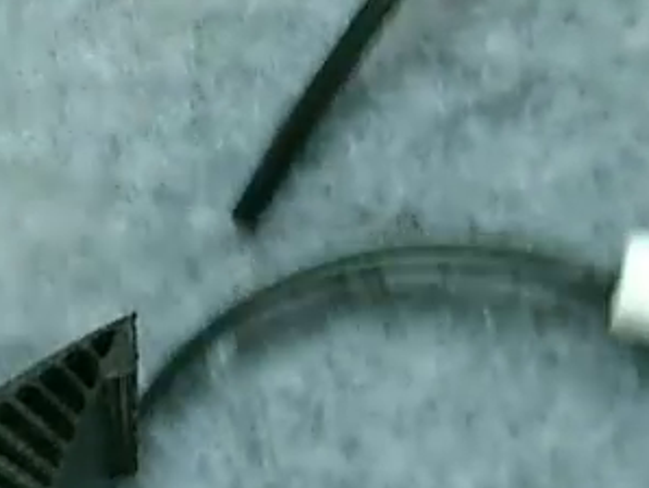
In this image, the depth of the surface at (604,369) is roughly 5.7 inches.
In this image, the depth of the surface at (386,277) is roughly 5.8 inches.
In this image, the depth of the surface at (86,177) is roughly 5.9 inches.
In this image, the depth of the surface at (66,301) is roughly 5.9 inches.
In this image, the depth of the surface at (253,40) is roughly 5.9 inches.
